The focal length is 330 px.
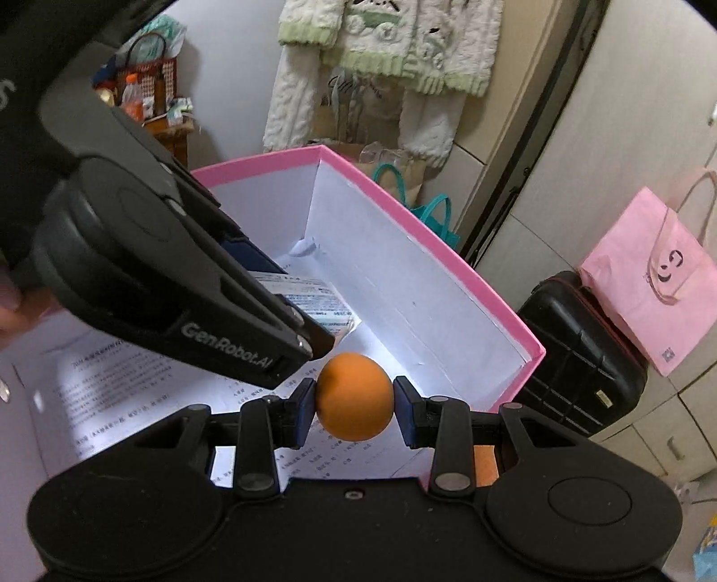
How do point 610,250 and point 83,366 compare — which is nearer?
point 83,366

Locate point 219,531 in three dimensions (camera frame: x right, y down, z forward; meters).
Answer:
(-0.022, 0.036, 0.043)

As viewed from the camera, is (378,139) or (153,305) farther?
(378,139)

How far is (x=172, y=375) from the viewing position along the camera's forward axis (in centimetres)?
20.9

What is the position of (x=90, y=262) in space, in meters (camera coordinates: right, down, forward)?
(-0.048, -0.009, 0.046)

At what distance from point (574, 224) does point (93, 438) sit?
0.94 m

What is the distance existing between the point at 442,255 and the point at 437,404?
10.6 cm

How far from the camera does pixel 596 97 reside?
0.48m

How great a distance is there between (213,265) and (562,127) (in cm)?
84.8

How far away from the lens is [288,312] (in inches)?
4.79

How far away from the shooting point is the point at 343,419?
129 mm

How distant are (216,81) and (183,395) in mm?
1283

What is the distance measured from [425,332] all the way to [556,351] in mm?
560

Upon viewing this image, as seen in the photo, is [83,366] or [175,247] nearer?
[175,247]

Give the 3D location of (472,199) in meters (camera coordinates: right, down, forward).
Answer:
(0.391, -0.369, 1.009)

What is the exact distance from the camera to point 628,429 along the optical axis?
2.327 ft

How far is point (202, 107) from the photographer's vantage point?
103.1cm

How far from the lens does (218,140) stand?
118.3cm

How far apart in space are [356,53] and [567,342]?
0.77 meters

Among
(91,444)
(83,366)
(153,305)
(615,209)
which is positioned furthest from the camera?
(615,209)

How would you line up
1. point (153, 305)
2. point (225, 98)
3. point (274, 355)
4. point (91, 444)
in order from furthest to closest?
point (225, 98)
point (91, 444)
point (274, 355)
point (153, 305)

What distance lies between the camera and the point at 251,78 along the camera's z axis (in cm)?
103.7

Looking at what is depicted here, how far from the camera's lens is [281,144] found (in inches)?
30.43
